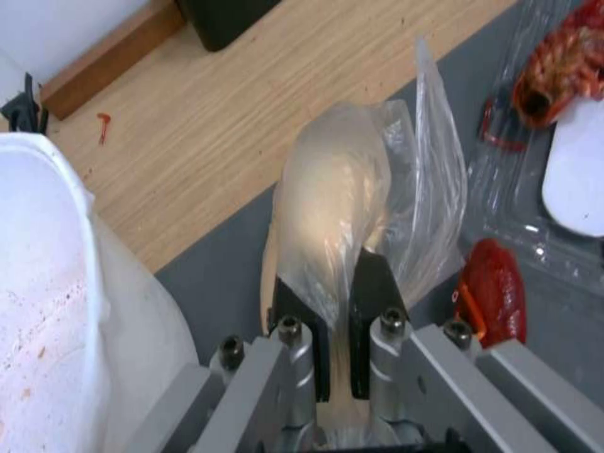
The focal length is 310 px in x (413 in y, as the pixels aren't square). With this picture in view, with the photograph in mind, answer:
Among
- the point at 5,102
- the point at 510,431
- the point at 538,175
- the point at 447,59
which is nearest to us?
the point at 510,431

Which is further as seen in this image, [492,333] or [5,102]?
[5,102]

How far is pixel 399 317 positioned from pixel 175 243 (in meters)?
0.17

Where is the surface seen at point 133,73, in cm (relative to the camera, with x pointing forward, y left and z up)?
(31.1, 17.5, 12.2)

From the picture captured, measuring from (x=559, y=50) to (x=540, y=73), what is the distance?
1.2cm

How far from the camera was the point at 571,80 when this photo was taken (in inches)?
5.85

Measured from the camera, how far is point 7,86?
292 mm

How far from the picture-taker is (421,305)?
0.16 meters

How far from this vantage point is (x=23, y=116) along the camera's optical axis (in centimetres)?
30.1

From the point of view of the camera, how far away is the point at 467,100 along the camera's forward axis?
0.19m

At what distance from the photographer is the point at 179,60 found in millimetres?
295

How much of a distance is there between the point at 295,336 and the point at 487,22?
0.726 feet

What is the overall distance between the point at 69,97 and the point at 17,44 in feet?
0.16

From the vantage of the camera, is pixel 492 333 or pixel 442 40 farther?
pixel 442 40

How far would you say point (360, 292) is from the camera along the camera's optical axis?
11.2cm

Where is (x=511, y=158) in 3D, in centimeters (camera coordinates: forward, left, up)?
(16.9, -11.7, 3.1)

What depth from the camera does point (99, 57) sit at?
299 millimetres

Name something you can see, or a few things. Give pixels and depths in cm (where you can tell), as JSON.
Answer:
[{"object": "red packet", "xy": [493, 292], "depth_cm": 13.3}, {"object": "clear plastic wrapper", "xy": [352, 189]}]
